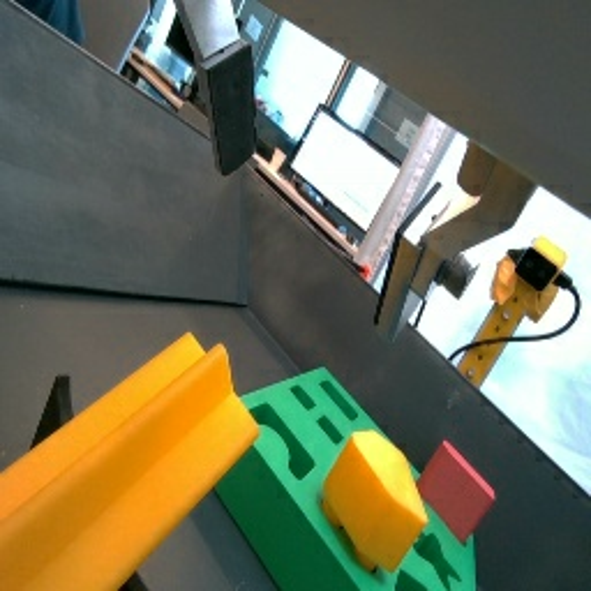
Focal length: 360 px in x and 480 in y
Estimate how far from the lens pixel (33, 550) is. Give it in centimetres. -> 11.1 cm, roughly.
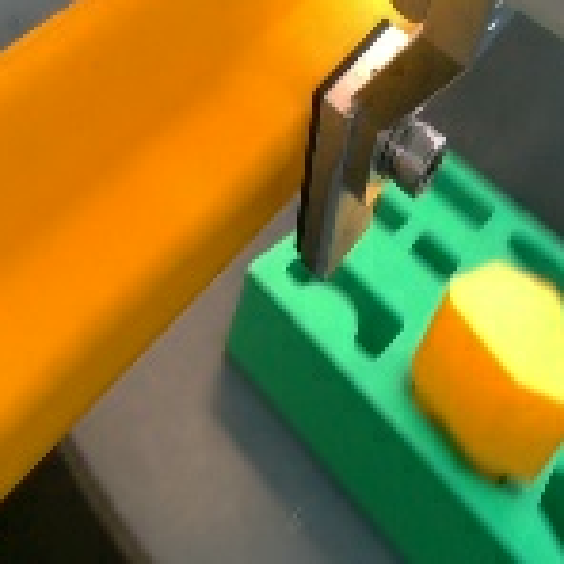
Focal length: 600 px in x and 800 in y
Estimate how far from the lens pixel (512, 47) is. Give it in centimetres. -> 51.1 cm, roughly.
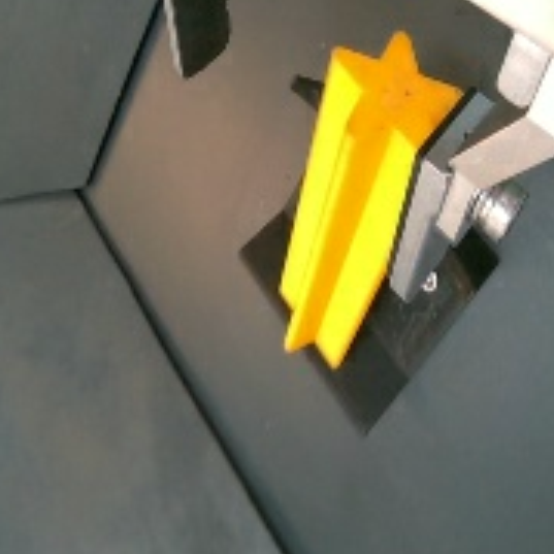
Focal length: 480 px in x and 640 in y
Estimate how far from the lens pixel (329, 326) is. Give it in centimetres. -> 28.0 cm, roughly.
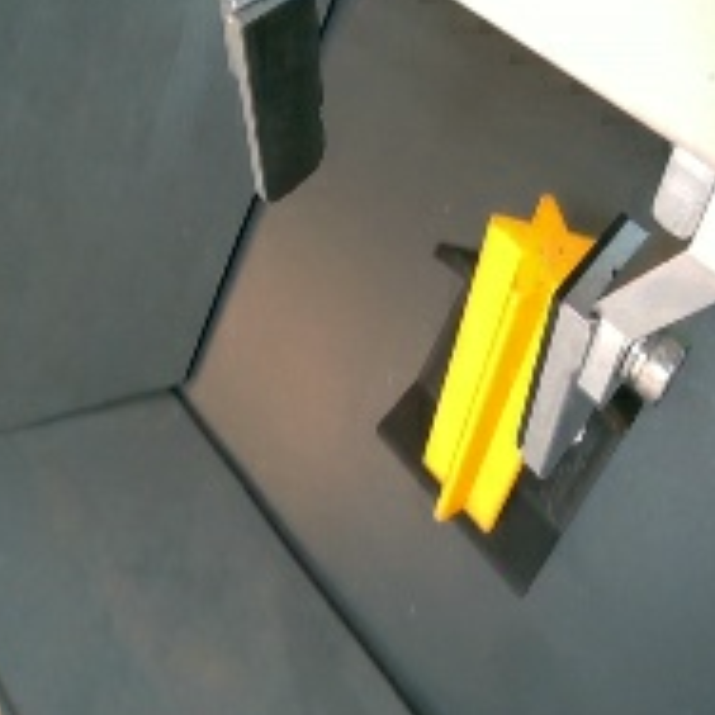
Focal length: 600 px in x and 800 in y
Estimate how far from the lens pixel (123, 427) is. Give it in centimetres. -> 50.6 cm, roughly.
